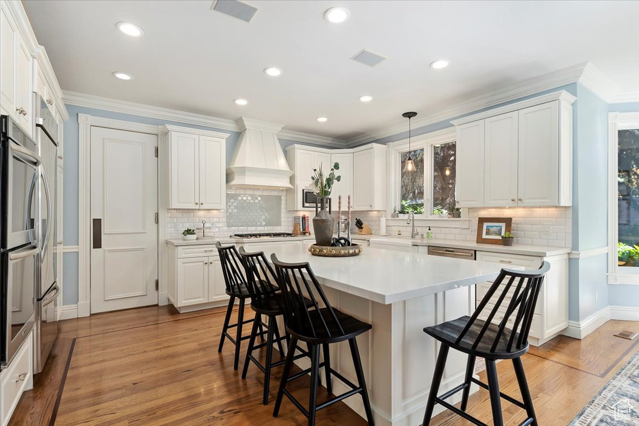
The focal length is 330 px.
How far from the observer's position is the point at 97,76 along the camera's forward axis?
11.3 ft

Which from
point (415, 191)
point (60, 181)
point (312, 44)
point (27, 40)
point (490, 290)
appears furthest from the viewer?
point (415, 191)

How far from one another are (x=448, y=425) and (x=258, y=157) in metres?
4.01

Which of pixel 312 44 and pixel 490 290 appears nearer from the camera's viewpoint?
pixel 490 290

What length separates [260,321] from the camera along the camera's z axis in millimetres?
2662

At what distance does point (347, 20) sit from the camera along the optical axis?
8.07 feet

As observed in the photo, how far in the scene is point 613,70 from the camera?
11.0 feet

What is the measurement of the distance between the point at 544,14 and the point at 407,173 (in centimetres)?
306

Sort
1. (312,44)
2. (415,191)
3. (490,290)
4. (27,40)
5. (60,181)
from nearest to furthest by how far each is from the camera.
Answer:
(490,290) < (27,40) < (312,44) < (60,181) < (415,191)

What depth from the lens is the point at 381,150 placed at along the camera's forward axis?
214 inches

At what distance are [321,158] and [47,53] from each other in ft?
12.1

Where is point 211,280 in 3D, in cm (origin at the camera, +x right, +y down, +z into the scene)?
(-141, 89, 436)

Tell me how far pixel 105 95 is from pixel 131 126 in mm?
467

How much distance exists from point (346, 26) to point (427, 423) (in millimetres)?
2659

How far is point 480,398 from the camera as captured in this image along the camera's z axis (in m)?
2.20

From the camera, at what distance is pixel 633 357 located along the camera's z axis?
2.86 metres

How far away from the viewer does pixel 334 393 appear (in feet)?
7.30

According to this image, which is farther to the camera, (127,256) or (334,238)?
(127,256)

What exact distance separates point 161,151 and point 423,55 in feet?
11.5

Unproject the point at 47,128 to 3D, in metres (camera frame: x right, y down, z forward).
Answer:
(-2.15, -0.67, 2.63)

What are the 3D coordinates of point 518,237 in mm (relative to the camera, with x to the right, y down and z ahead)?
(2243, 274, 3750)

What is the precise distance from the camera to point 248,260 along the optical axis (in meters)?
2.29

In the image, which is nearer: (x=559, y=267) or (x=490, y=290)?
(x=490, y=290)
